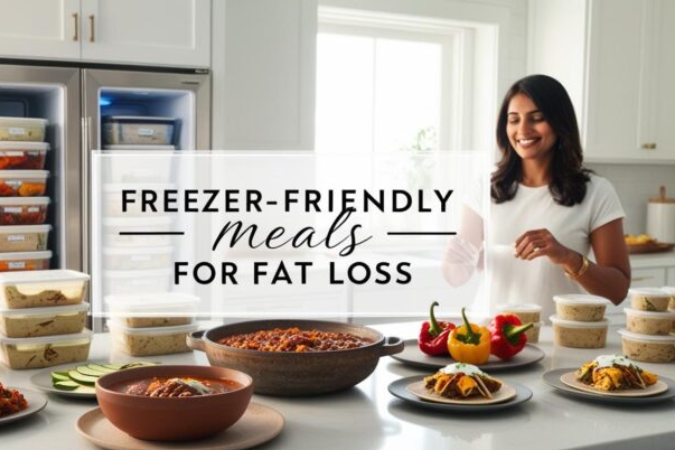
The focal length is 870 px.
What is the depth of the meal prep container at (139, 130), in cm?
349.4
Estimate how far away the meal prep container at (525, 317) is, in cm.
224.2
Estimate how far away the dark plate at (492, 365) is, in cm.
196.3
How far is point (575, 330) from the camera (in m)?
2.23
